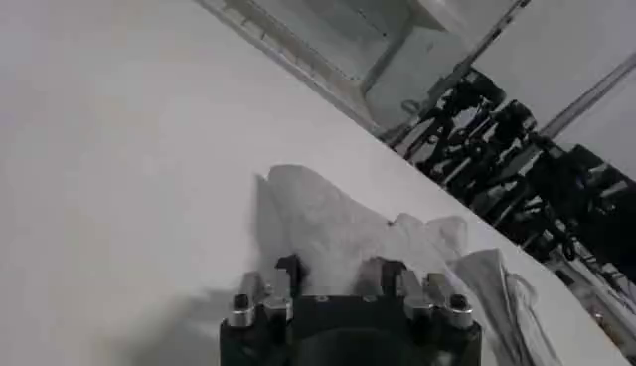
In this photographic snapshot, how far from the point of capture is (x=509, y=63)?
61.13 inches

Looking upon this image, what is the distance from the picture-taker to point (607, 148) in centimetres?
161.0

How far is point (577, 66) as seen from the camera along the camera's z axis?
154.8 cm

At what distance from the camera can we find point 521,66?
5.103 feet
